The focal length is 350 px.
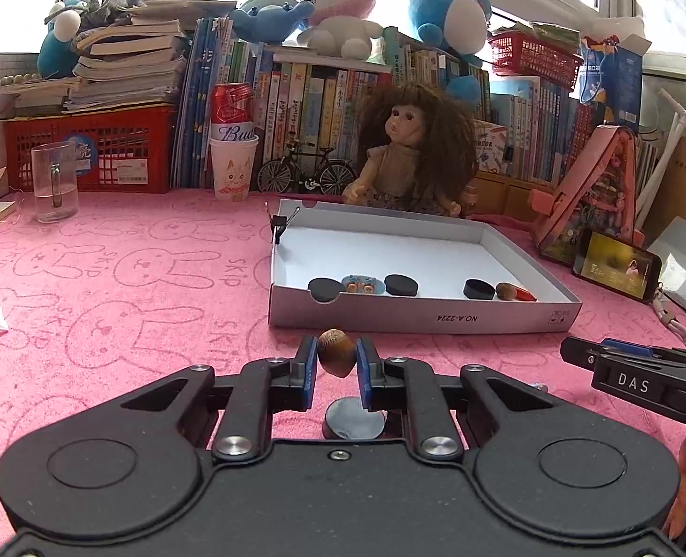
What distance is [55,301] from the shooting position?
0.223 m

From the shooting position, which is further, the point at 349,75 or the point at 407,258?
the point at 349,75

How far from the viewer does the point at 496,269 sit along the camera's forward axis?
0.423m

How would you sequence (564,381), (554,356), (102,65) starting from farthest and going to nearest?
(102,65)
(554,356)
(564,381)

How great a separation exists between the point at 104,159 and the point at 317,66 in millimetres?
407

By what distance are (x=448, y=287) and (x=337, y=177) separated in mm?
320

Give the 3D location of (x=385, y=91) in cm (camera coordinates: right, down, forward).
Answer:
(6.8, -29.2, 49.2)

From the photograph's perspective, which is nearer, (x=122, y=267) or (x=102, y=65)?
(x=122, y=267)

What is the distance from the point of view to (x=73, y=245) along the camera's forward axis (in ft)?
1.022

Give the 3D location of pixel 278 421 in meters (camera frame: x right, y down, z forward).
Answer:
(-0.036, 0.080, 0.184)

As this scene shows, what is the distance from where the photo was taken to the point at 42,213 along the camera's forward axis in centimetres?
34.2

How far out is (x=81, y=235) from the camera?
0.336 meters

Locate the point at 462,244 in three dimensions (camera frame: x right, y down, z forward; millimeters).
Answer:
(172, -47, 484)

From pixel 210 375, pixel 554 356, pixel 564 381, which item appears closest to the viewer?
pixel 210 375

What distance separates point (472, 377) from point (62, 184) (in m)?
0.507

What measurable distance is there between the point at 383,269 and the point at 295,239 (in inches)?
4.30

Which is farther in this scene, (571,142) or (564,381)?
(571,142)

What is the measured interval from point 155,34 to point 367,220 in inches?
17.76

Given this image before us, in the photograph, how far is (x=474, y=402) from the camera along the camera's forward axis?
0.085m

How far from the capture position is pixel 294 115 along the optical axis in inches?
21.92

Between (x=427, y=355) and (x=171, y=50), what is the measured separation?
0.550 meters

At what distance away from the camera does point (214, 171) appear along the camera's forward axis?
1.634 ft

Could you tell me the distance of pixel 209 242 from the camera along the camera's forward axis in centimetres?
37.4
